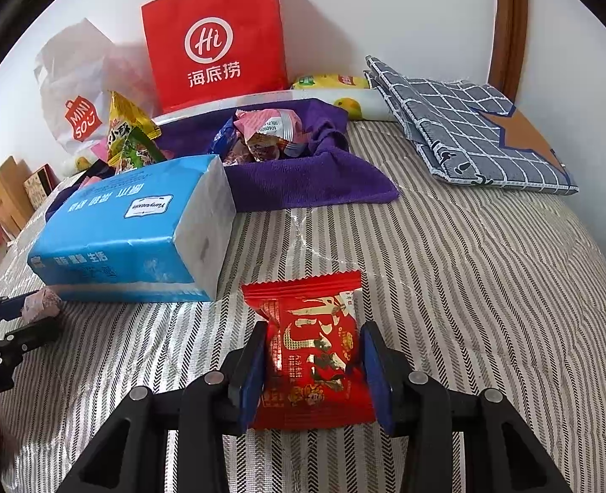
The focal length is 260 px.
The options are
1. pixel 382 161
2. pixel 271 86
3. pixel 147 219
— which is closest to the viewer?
pixel 147 219

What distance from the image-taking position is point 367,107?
1.074ft

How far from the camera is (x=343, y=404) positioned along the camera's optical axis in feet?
0.29

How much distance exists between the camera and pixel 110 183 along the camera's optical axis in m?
0.14

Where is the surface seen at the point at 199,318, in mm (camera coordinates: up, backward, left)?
(-40, -134, 58)

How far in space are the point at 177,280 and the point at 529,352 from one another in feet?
0.65

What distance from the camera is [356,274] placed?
117mm

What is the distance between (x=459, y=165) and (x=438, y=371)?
7.22 inches

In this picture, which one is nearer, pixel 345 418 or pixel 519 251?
pixel 345 418

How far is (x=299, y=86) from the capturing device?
370 millimetres

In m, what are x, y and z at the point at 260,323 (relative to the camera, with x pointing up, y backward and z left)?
(-0.033, -0.108, 0.019)

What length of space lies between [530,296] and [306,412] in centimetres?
16.0

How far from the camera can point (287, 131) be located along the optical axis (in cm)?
19.8

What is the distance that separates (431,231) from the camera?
171mm

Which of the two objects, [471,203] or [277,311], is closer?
[277,311]

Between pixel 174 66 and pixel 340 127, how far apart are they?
31.2 centimetres

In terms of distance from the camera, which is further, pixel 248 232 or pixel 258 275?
pixel 248 232

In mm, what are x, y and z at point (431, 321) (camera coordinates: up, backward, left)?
(-40, -122, -68)

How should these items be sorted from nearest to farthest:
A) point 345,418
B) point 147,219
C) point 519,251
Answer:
point 345,418 < point 147,219 < point 519,251

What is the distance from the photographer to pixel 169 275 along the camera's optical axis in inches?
4.65

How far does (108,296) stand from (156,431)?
12.2 cm

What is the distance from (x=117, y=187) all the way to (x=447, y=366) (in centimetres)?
21.9

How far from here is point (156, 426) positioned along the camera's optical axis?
55 mm
